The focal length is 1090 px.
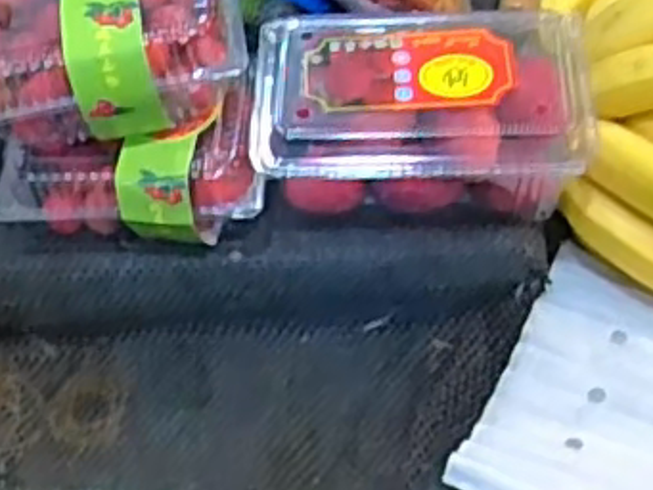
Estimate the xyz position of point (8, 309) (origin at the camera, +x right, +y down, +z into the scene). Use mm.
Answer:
(-188, 38, 648)

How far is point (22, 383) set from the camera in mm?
665

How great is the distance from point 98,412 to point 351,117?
237 millimetres

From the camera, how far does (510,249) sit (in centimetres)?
61.0

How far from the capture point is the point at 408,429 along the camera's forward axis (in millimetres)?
621

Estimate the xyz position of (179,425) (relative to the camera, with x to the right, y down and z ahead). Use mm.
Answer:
(-87, 106, 645)

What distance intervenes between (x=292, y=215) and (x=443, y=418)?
0.143m

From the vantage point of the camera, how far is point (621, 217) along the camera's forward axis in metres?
0.604

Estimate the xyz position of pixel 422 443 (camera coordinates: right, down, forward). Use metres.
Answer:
(0.054, 0.111, 0.615)

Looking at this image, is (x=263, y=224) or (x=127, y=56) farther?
(x=263, y=224)

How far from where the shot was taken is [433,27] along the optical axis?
23.54 inches

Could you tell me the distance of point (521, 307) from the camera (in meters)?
0.627

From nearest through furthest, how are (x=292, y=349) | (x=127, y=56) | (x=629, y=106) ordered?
(x=127, y=56), (x=629, y=106), (x=292, y=349)

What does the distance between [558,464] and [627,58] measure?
22.2cm

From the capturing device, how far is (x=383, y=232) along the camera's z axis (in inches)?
24.22

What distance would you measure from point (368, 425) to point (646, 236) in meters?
0.188

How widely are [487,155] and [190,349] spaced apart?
0.220 m

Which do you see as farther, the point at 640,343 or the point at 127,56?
the point at 640,343

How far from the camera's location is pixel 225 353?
667 millimetres

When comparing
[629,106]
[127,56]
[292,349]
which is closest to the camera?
[127,56]

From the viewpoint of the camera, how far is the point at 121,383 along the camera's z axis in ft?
2.168

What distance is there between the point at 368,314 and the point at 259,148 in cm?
13.5
